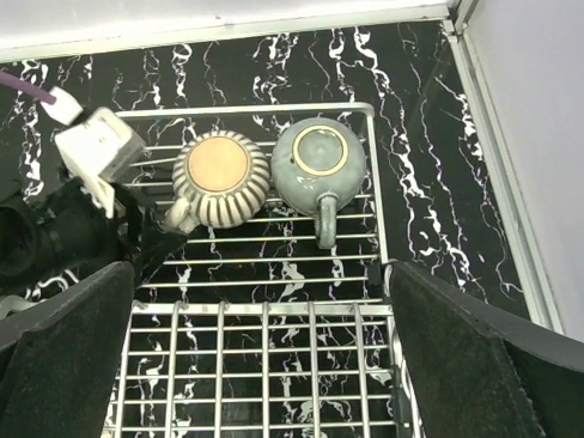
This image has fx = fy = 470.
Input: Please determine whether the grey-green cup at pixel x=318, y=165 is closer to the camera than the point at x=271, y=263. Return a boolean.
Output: true
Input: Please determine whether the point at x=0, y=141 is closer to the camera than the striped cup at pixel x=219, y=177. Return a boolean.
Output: false
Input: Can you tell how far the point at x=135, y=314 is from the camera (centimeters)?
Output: The range from the camera to the point at x=135, y=314 is 51.8 centimeters.
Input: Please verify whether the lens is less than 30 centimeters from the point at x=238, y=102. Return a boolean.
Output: false
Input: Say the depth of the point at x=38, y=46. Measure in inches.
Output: The range from the camera to the point at x=38, y=46 is 25.6 inches.
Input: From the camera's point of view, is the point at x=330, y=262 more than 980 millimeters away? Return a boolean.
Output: false
